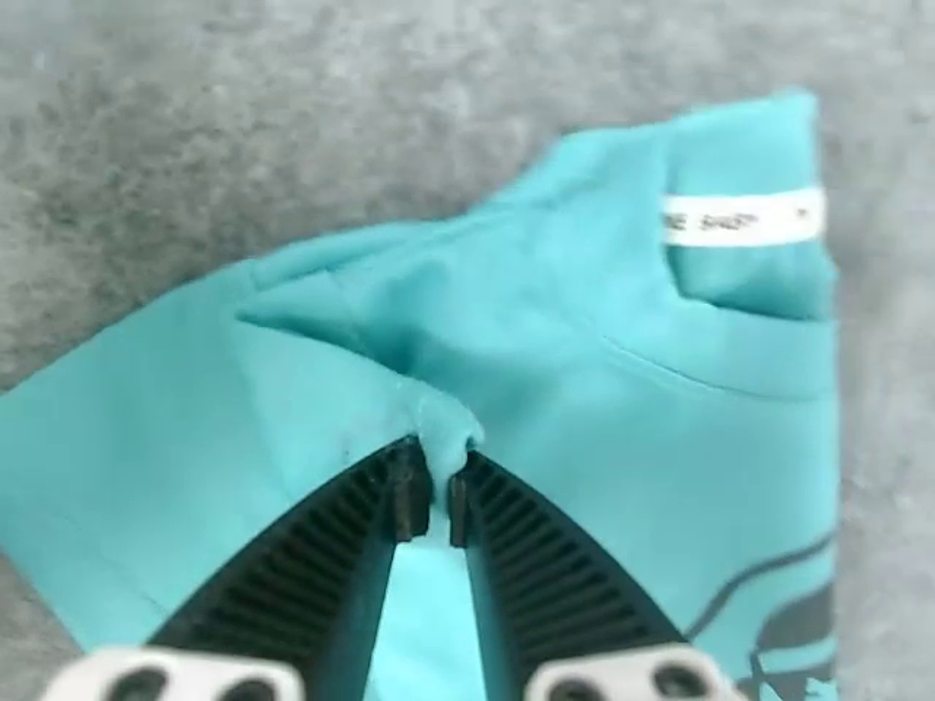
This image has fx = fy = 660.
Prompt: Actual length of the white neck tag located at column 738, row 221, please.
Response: 3.4 cm.

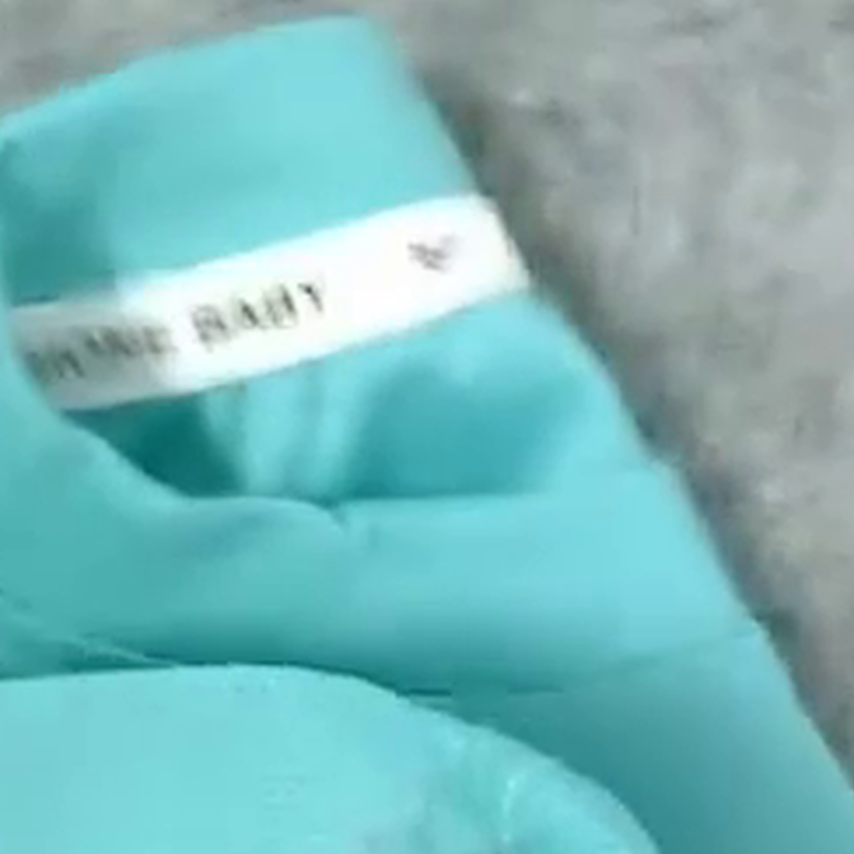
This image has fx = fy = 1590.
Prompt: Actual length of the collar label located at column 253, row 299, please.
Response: 5.2 cm.

